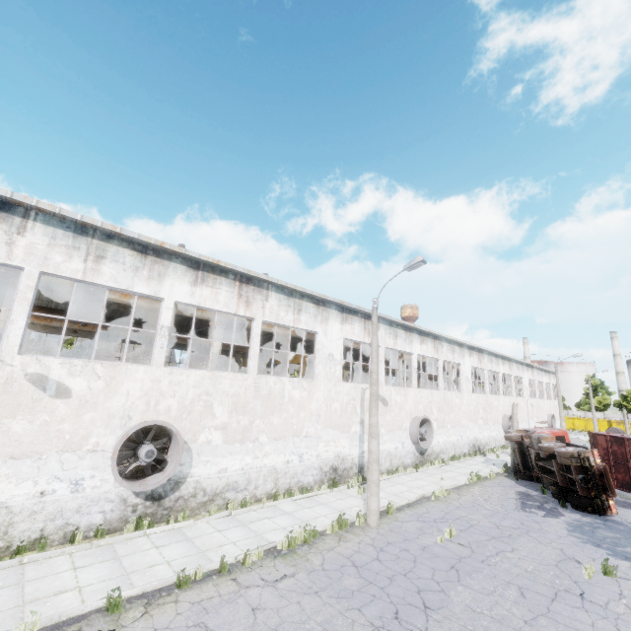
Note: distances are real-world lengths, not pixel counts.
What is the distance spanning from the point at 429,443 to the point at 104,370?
2058 cm

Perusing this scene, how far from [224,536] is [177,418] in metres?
4.35

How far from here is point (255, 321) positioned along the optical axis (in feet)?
48.9

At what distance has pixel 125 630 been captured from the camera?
6285mm

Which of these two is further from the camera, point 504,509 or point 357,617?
point 504,509

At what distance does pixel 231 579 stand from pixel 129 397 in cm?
652

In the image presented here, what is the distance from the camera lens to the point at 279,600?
7414 mm

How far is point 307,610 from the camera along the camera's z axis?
713 centimetres

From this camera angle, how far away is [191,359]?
30.8 m

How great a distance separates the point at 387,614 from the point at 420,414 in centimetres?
1729

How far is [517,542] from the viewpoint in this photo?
11.2m

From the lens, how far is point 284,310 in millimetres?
16141

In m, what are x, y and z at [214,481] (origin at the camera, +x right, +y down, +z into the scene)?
(-4.03, 6.63, 12.59)

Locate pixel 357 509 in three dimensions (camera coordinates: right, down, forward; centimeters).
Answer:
(180, 833, 1356)

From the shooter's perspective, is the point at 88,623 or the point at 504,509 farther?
the point at 504,509

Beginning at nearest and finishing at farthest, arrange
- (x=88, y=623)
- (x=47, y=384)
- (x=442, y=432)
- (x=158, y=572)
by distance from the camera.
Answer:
(x=88, y=623)
(x=158, y=572)
(x=47, y=384)
(x=442, y=432)

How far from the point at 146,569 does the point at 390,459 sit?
15.3 metres

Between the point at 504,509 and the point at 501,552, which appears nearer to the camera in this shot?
the point at 501,552

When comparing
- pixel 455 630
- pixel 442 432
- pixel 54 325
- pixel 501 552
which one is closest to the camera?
pixel 455 630

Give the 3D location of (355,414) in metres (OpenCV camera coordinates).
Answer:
(2.36, 5.84, 18.61)

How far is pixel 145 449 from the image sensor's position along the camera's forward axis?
10.6 meters

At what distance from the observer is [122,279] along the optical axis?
37.4 feet

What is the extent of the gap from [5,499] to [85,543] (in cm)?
255
